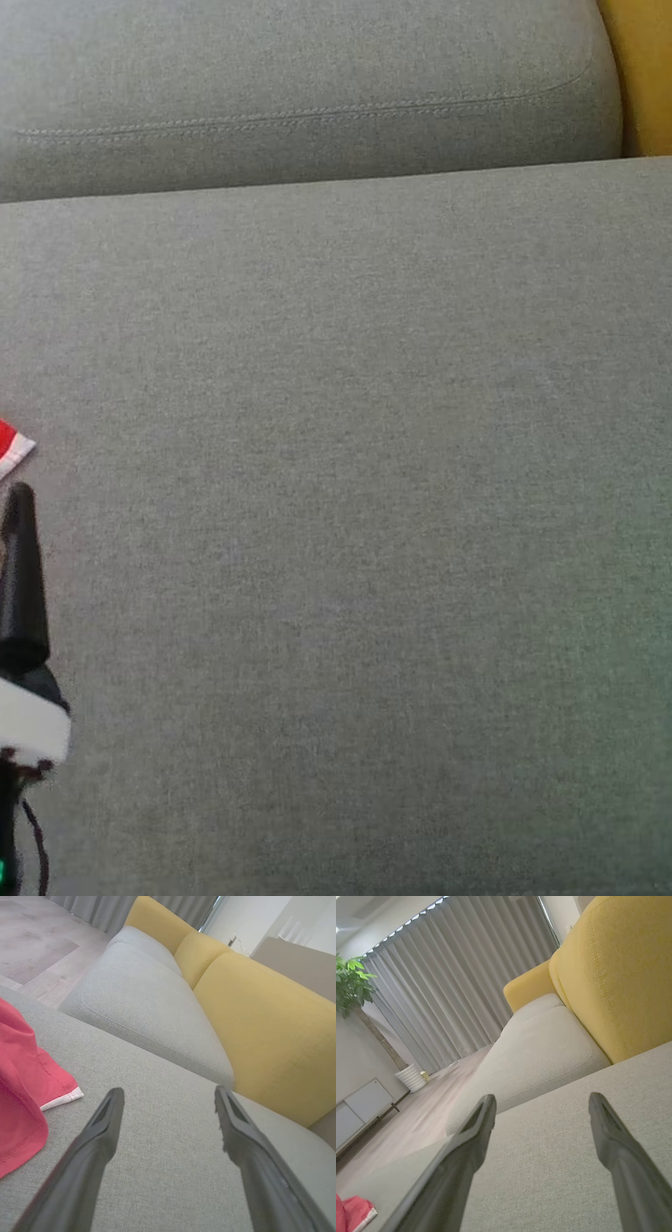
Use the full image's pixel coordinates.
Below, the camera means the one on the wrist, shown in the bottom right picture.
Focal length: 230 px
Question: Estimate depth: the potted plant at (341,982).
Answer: About 3.214 meters

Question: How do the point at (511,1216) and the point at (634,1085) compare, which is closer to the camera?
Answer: The point at (511,1216)

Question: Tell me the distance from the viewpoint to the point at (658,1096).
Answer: About 0.275 meters

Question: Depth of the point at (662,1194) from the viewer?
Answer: About 0.052 meters

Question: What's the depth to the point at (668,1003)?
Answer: About 0.462 meters

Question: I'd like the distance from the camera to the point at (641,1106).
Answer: About 0.276 meters

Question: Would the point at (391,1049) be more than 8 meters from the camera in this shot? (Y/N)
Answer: N

